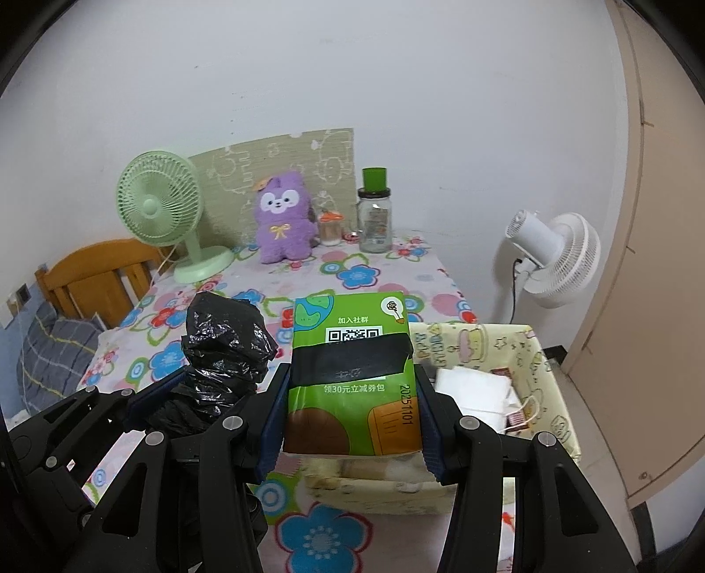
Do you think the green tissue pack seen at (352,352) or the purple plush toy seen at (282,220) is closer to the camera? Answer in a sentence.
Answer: Of the green tissue pack seen at (352,352) and the purple plush toy seen at (282,220), the one in front from the camera's view is the green tissue pack.
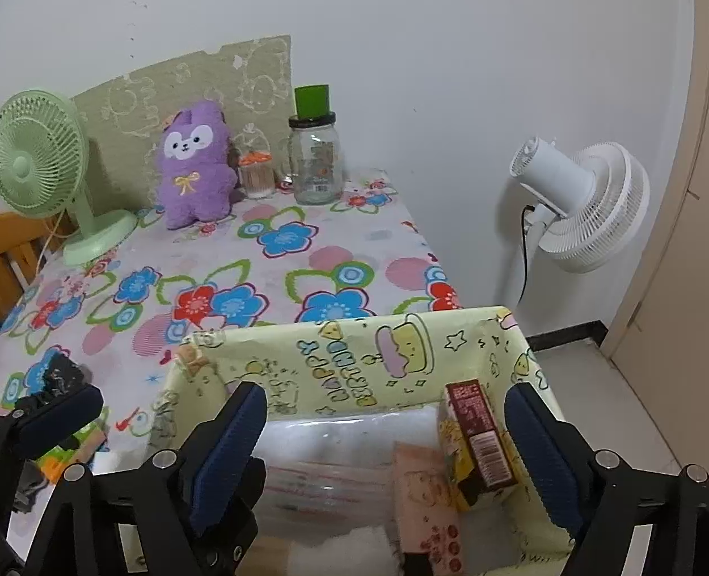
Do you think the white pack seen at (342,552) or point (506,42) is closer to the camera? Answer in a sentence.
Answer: Of the white pack seen at (342,552) and point (506,42), the one in front from the camera's view is the white pack seen at (342,552).
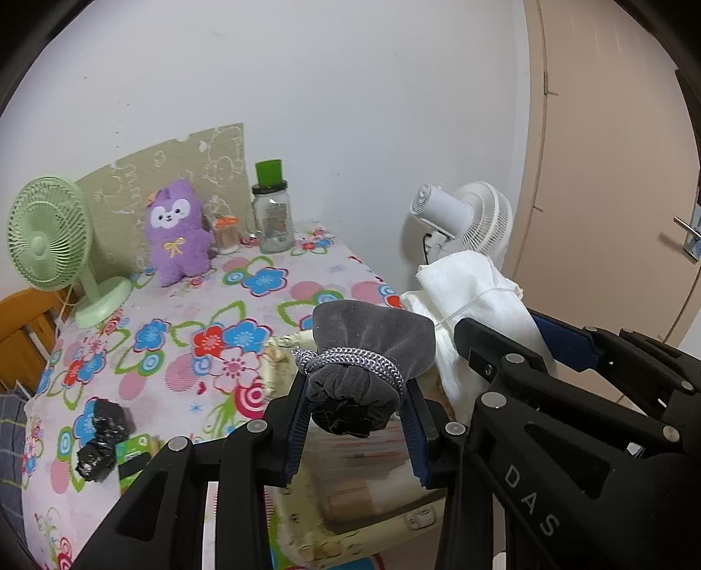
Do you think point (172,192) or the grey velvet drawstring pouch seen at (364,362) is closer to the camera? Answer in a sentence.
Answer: Of point (172,192) and the grey velvet drawstring pouch seen at (364,362), the one in front from the camera's view is the grey velvet drawstring pouch seen at (364,362).
